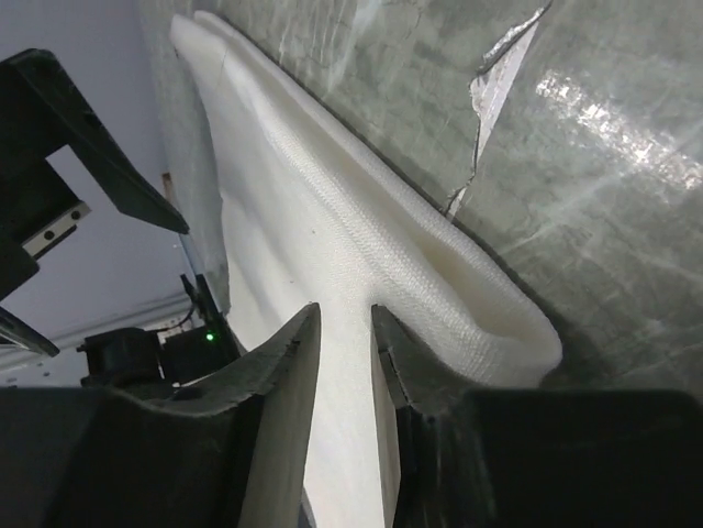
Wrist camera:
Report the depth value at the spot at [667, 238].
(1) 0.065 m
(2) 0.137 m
(1)
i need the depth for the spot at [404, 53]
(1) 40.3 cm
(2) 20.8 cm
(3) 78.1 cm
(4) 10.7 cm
(4)
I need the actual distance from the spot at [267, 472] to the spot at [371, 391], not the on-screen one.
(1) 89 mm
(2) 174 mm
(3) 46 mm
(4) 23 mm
(1)
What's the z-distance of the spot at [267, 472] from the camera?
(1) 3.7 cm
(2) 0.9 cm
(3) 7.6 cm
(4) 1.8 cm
(3)
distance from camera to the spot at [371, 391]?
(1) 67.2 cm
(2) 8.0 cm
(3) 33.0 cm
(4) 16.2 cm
(4)
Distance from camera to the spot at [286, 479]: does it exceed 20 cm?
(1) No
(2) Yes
(1)
